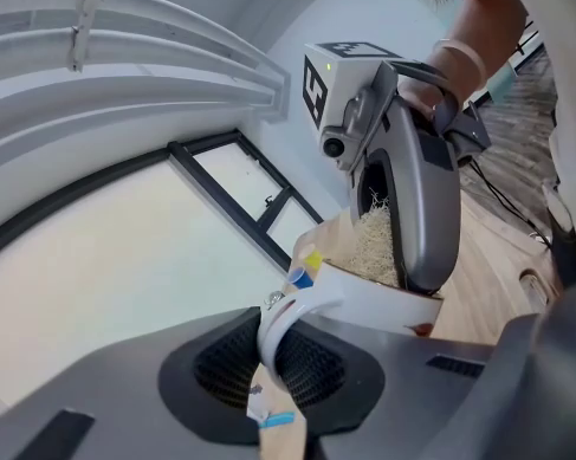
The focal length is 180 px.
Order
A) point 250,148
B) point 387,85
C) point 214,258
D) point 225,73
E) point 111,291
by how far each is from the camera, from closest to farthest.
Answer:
point 387,85, point 111,291, point 214,258, point 225,73, point 250,148

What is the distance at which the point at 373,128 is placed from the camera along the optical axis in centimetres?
10.8

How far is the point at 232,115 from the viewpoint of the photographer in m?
1.400

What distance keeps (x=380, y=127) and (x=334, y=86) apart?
0.041 m

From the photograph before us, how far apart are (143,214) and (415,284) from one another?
111.3 centimetres

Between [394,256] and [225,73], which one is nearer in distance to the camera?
[394,256]

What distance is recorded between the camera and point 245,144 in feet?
5.504

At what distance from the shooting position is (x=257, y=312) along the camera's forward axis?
0.322 ft

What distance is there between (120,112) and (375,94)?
1113 millimetres

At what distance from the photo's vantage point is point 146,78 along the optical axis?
0.631m

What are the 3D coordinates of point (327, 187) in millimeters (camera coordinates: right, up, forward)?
(406, 434, 1811)

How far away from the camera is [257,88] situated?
1.658 meters

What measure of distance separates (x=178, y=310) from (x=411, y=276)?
0.932 meters

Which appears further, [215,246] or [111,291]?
[215,246]

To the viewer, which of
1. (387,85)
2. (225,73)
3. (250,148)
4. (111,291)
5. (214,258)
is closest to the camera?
(387,85)

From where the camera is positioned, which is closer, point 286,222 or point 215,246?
point 215,246

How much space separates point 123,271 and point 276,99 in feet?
8.300

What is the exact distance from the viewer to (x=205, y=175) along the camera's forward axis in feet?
3.723

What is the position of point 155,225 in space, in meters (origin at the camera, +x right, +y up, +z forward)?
(-0.718, 0.020, 0.823)

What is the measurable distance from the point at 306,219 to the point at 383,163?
69.08 inches

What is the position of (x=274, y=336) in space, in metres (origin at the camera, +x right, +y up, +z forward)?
(-0.006, -0.058, 0.090)

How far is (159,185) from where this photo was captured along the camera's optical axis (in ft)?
3.070

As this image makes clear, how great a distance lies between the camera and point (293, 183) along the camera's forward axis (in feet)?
5.890
